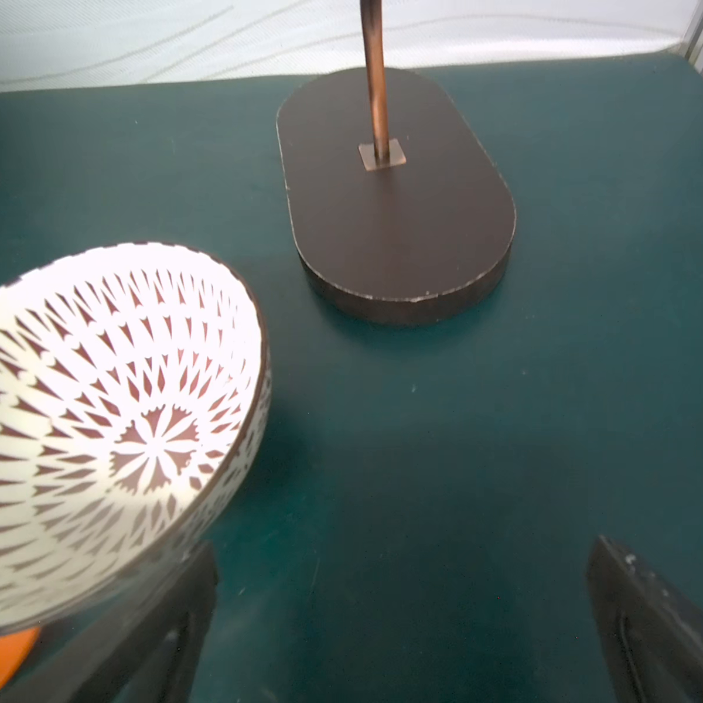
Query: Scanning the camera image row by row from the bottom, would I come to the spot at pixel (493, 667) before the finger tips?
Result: Yes.
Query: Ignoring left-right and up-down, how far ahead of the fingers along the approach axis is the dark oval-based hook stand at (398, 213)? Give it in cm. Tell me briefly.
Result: The dark oval-based hook stand at (398, 213): 17.9 cm.
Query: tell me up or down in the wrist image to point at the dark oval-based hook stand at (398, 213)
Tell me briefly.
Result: Go up.
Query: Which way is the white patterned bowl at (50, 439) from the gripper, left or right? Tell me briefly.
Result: Hmm, left.
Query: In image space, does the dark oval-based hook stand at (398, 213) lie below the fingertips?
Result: No.
